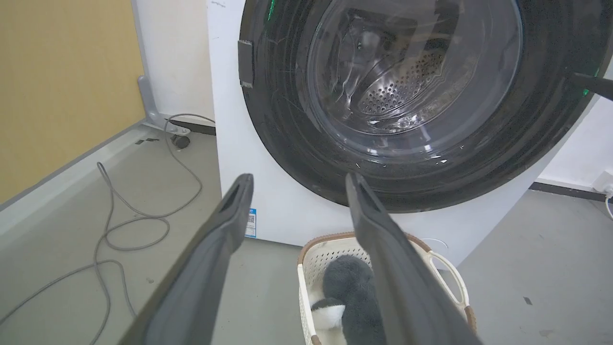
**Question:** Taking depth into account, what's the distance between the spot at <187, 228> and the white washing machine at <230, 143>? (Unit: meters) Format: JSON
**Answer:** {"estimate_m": 0.351}

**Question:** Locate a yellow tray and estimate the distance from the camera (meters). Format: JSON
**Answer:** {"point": null, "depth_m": null}

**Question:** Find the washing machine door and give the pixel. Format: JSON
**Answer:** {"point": [412, 95]}

